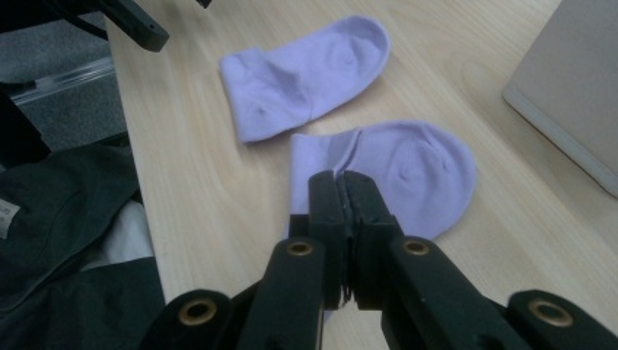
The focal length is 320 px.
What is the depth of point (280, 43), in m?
0.271
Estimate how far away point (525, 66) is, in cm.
20.8
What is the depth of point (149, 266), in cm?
25.9
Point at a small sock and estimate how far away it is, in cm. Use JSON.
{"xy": [289, 83], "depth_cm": 22.6}
